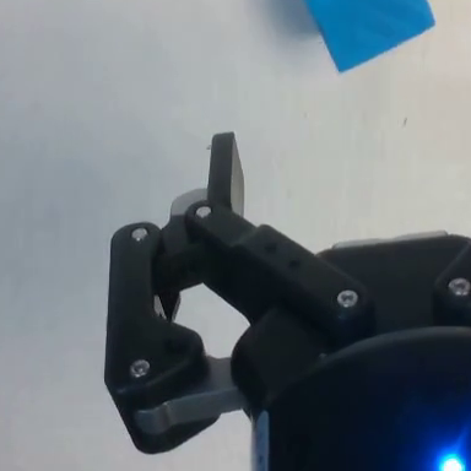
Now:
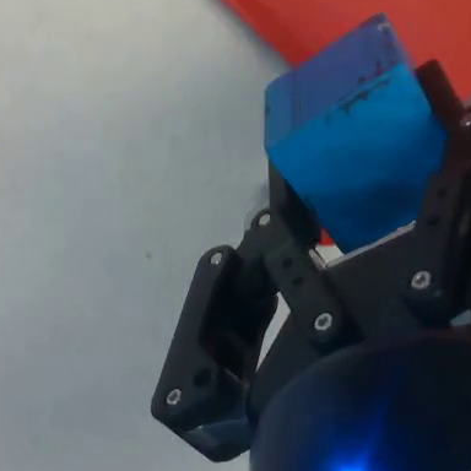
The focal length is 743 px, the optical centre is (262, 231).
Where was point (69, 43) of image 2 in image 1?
out of view
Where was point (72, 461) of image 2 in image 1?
[217, 313]
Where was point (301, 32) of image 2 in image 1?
out of view
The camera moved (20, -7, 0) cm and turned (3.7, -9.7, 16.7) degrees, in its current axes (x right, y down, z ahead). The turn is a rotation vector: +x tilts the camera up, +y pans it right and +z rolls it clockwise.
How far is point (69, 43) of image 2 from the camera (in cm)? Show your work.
Match in image 1: out of view, so can't triangulate
Estimated depth ~ 35.1 cm
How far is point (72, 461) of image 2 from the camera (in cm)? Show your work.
Match in image 1: (217, 313)
Lens distortion: small
Without the rotation = (217, 313) rotated by (-3.7, 9.7, -16.7) degrees = (375, 353)
Shift in x = 375 - 72 = 303 px
Pixels from centre = 375 - 262 = 113 px
Depth = (focal length * move right - pixels from centre * move ahead) / shift = (743 * 20 - 113 * 0) / 303 = (14860 - 0) / 303 = 14860 / 303 = 49.0 cm
